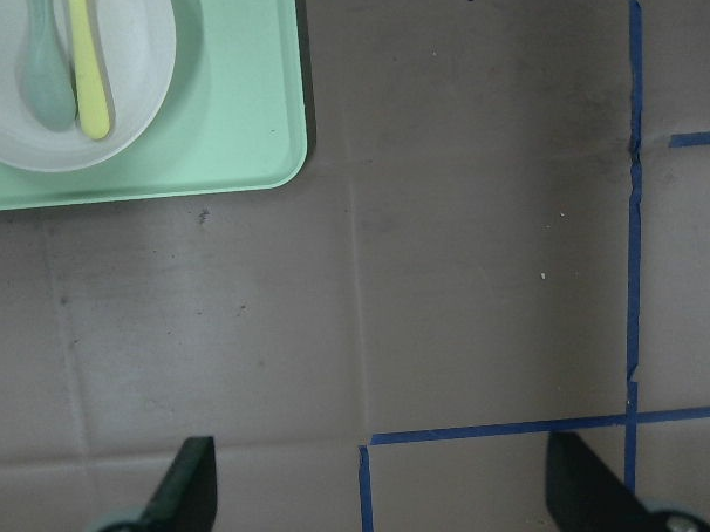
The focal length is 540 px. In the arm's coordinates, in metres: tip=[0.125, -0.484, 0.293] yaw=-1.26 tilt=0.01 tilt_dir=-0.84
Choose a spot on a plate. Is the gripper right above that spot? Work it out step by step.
Plate: pixel (130, 1)
Spot straight below the gripper: (351, 287)
Error right in the image ≈ -0.162 m
Error up in the image ≈ 0.226 m
Image right, in the arm's axes = (cos(yaw), sin(yaw)) = (cos(-1.26), sin(-1.26)) = (0.306, -0.952)
Image up, in the arm's axes = (-sin(yaw), cos(yaw)) = (0.952, 0.306)
Move = error right * image right + error up * image up = -0.162 * (0.306, -0.952) + 0.226 * (0.952, 0.306) = (0.166, 0.223) m
Goal = tip + move = (0.125, -0.484) + (0.166, 0.223) = (0.291, -0.261) m
Distance to move = sqrt(0.166^2 + 0.223^2) = 0.278 m
Lined up (within 0.02 m)? 0.278 >= 0.02, so no
